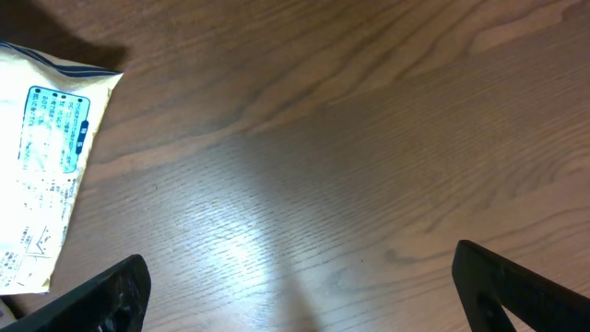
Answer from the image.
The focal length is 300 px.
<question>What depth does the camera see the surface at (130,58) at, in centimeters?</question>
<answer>~23.1 centimeters</answer>
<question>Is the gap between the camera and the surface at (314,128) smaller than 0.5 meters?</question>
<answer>yes</answer>
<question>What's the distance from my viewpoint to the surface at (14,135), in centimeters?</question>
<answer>~19.4 centimeters</answer>
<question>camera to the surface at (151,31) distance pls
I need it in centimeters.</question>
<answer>~22.8 centimeters</answer>
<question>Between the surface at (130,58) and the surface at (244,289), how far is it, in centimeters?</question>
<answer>~24.5 centimeters</answer>
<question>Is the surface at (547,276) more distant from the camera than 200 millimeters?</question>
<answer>yes</answer>
